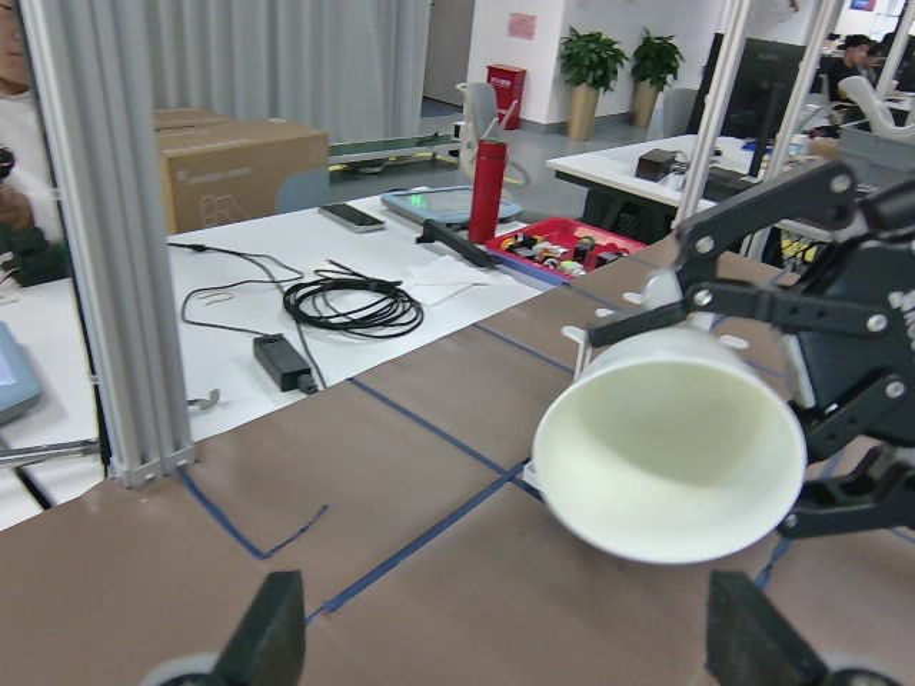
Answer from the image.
**Question:** Tool tip moves 200 millimetres along its heading. Still short of the cup at pixel (x=672, y=456) afterwards? Yes or no?
**Answer:** No.

**Question:** Which way, and how far, should the hand shift sideways to be centered on the cup at pixel (x=672, y=456)? (in millimeters)
**Answer:** Right: 84 millimetres.

